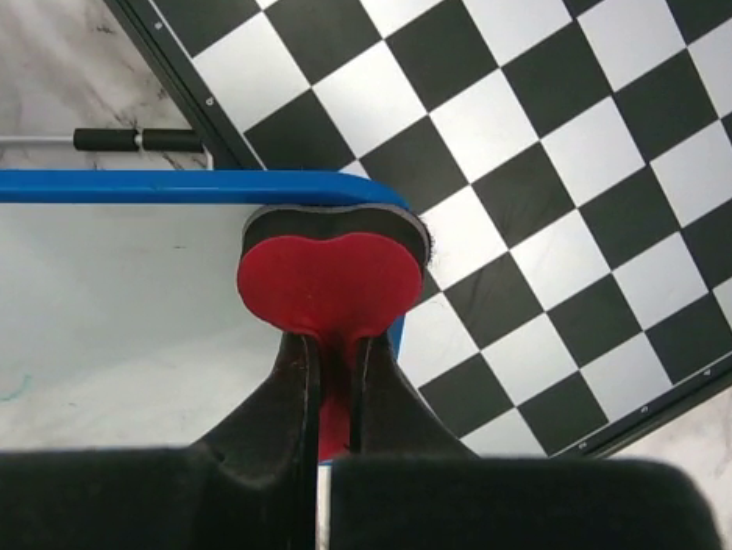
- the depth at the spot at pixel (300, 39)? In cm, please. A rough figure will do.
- 25 cm
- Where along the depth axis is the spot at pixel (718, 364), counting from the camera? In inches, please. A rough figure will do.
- 12 in
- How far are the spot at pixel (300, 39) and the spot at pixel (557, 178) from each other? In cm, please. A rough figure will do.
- 13 cm
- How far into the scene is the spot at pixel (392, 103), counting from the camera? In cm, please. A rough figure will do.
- 26 cm
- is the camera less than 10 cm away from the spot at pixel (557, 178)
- no
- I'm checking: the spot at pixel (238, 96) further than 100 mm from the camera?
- yes
